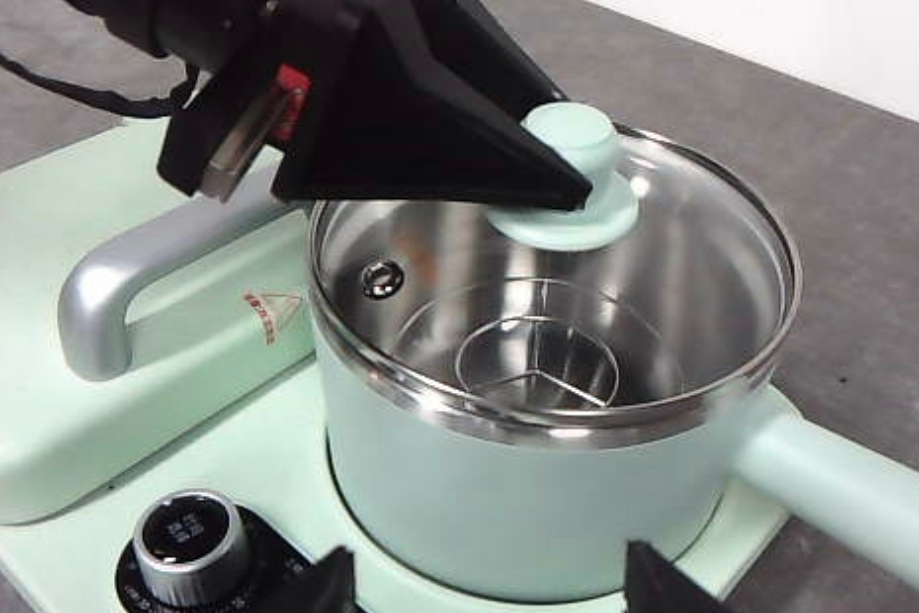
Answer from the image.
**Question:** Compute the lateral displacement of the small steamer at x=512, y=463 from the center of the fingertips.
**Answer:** 0.6 cm right

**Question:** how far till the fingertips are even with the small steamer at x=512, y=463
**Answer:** 11.3 cm

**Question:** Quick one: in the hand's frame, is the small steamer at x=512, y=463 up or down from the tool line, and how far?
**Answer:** 4.2 cm down

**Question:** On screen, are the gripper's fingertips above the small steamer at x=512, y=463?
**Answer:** no

